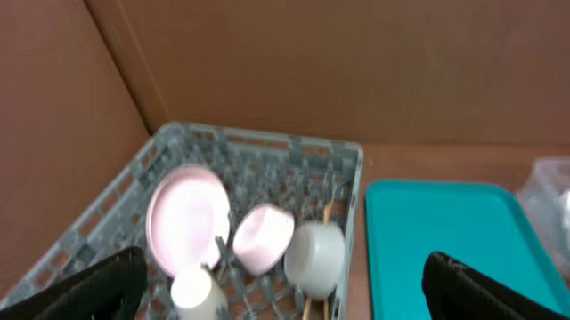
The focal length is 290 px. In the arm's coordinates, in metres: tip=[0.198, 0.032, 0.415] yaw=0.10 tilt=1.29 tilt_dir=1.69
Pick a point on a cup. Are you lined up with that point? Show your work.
Cup: at (315, 250)
Where the gripper would land if lowered straight down: below the picture
Gap right in the picture: about 0.026 m
Gap up in the picture: about 0.173 m
Picture right, in the arm's axes = (cos(yaw), sin(yaw)) = (cos(0.10), sin(0.10)) = (0.995, 0.100)
Picture up, in the arm's axes = (-sin(yaw), cos(yaw)) = (-0.100, 0.995)
Move = gap right * picture right + gap up * picture up = 0.026 * (0.995, 0.100) + 0.173 * (-0.100, 0.995) = (0.009, 0.175) m
New position = tip + move = (0.198, 0.032) + (0.009, 0.175) = (0.207, 0.207) m
Length of the move = sqrt(0.009^2 + 0.175^2) = 0.175 m
Lined up (within 0.02 m)? 0.175 >= 0.02, so no
